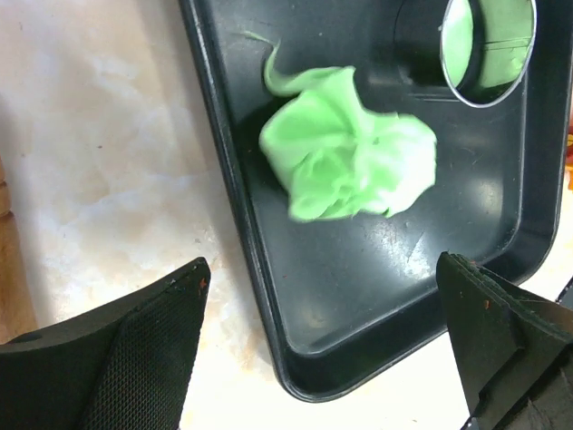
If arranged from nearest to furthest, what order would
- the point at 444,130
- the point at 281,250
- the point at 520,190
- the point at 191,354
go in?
the point at 191,354 → the point at 281,250 → the point at 444,130 → the point at 520,190

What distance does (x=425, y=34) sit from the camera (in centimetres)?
17.8

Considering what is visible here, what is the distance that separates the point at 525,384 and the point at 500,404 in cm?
1.5

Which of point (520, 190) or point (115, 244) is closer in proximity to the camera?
point (115, 244)

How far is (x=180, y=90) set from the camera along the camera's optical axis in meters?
0.167

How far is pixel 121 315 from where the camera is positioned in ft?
0.300

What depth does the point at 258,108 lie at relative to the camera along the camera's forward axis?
7.16 inches

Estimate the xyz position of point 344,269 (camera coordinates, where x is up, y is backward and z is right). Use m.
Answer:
(-0.032, -0.230, 0.035)

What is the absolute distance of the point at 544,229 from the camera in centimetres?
28.3

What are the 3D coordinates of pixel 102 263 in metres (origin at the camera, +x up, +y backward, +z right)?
(-0.020, -0.173, -0.076)

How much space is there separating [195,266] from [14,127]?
82 mm

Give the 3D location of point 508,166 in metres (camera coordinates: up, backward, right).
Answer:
(0.036, -0.271, 0.163)

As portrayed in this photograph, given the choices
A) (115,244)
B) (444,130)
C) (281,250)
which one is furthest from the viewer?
(444,130)

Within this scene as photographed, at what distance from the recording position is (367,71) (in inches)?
7.87

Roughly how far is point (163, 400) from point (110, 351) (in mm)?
34

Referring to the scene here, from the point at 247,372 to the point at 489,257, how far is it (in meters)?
0.199

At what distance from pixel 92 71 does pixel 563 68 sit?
26.9 cm

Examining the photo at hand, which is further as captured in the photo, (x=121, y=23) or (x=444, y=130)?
(x=444, y=130)

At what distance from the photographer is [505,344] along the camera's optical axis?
3.52 inches

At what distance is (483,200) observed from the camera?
26.9 cm

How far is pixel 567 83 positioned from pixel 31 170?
0.982 ft

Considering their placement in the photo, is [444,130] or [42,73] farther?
[444,130]

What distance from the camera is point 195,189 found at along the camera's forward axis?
7.12 inches
